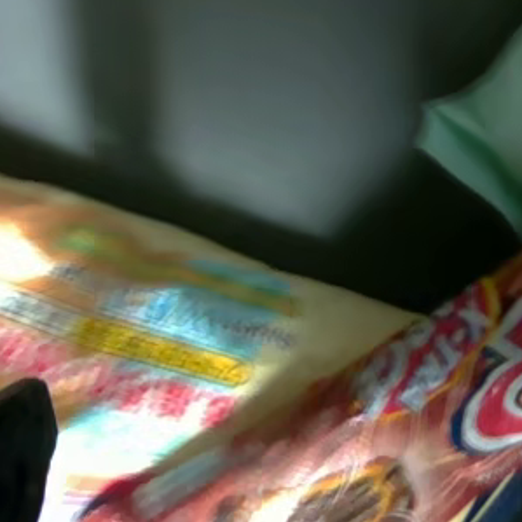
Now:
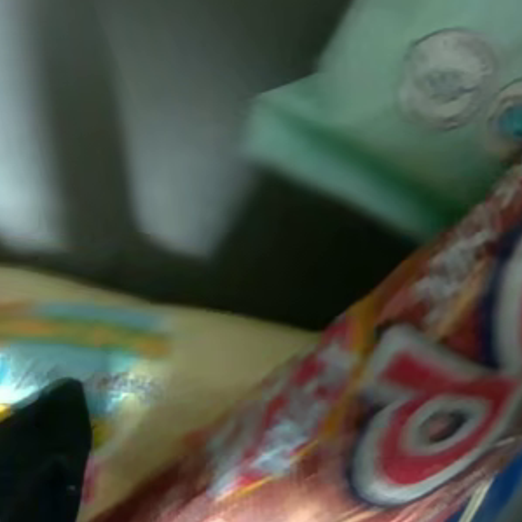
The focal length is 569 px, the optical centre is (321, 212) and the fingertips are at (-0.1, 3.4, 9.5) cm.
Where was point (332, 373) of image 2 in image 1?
[474, 328]
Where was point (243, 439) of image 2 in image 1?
[394, 374]
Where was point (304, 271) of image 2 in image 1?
[406, 256]
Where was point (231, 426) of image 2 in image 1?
[382, 364]
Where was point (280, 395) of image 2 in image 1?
[429, 342]
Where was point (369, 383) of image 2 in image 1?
[495, 343]
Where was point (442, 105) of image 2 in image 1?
out of view
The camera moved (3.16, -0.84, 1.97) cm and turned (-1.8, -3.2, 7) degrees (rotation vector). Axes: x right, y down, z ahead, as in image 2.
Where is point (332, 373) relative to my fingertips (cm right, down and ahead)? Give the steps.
Match in image 1: (474, 328)
Lens distortion: small
With the camera's turn undone = (474, 328) rotated by (1.8, 3.2, -7) degrees = (520, 290)
Parallax in x = 520 - 332 = 188 px
Pixels from centre = 520 - 321 = 199 px
Depth = (focal length * move right - pixels from centre * move ahead) / parallax = (569 * 3.16 - 199 * 1.97) / 188 = (1798.04 - 392.03) / 188 = 1406.01 / 188 = 7.5 cm
Right of the camera = (x - centre x) * depth / focal length = (332 - 321) * 7.5 / 569 = 0.1 cm
Down from the camera = (y - centre y) * depth / focal length = (373 - 212) * 7.5 / 569 = 2.1 cm
Offset = (right, down, depth) - fingertips = (0.1, 2.1, 7.5) - (-0.1, 3.4, 9.5) = (0.2, -1.3, -2.0) cm
Between the fingers? no
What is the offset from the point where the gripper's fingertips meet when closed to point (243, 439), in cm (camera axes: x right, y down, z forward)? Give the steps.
Match in image 1: (394, 374)
Lens distortion: small
With the camera's turn undone = (394, 374) rotated by (1.8, 3.2, -7) degrees = (444, 344)
Parallax in x = 444 - 243 = 201 px
Pixels from centre = 444 - 321 = 123 px
Depth = (focal length * move right - pixels from centre * move ahead) / parallax = (569 * 3.16 - 123 * 1.97) / 201 = (1798.04 - 242.31) / 201 = 1555.73 / 201 = 7.7 cm
Right of the camera = (x - centre x) * depth / focal length = (243 - 321) * 7.7 / 569 = -1.1 cm
Down from the camera = (y - centre y) * depth / focal length = (439 - 212) * 7.7 / 569 = 3.1 cm
Offset = (right, down, depth) - fingertips = (-1.1, 3.1, 7.7) - (-0.1, 3.4, 9.5) = (-1.0, -0.3, -1.8) cm
Between the fingers? yes
